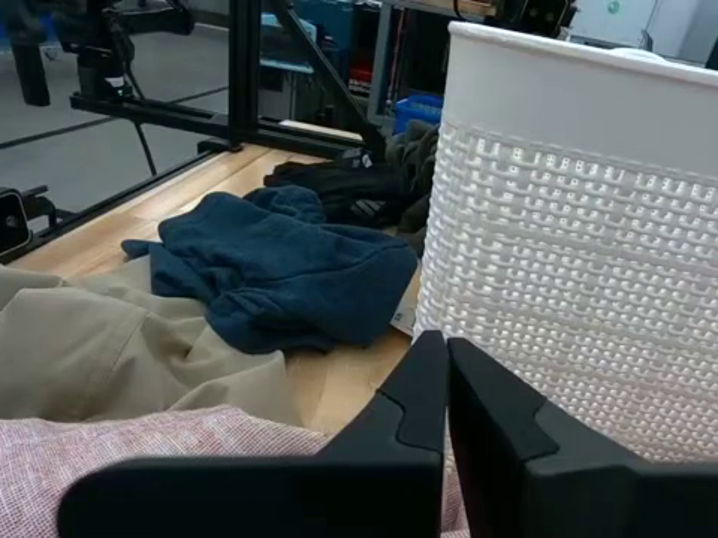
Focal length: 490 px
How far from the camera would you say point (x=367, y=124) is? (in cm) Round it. about 72 cm
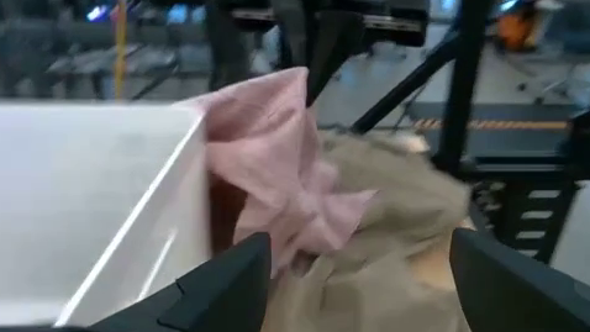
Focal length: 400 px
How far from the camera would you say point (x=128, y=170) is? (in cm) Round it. about 38 cm
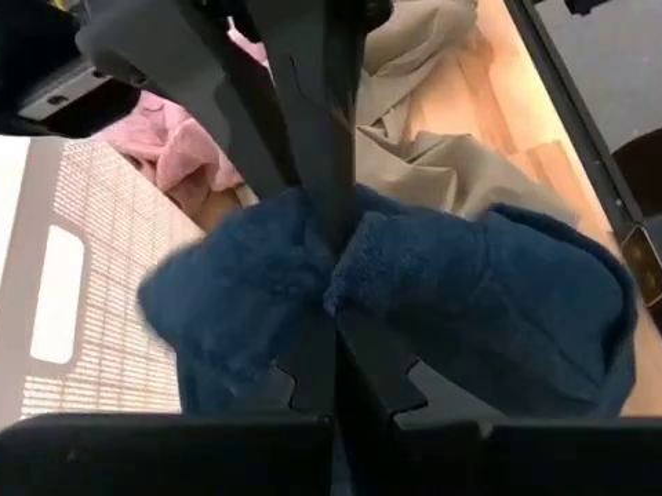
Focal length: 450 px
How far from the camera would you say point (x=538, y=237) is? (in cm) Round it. about 14 cm
